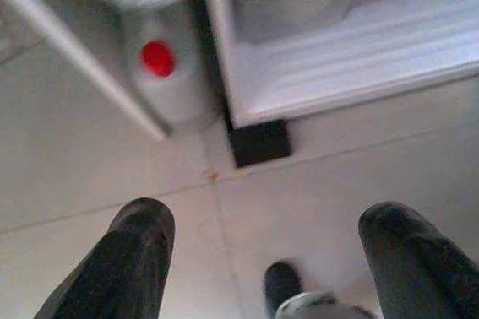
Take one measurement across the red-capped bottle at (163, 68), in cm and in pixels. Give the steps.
Physical size ≈ 9.4 cm
Edge pixels: (131, 78), (200, 58)
Size in the image = sqrt((200 - 131)^2 + (78 - 58)^2) = 72 px
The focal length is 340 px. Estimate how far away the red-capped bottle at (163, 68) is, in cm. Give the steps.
Depth = focal length * physical size / size in the image = 340 * 9.4 / 72 = 44.4 cm
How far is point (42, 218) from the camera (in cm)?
66.6
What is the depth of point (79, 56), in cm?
34.3
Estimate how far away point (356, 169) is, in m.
0.646
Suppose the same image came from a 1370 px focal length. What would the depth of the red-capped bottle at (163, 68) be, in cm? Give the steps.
Depth = focal length * physical size / size in the image = 1370 * 9.4 / 72 = 178.9 cm
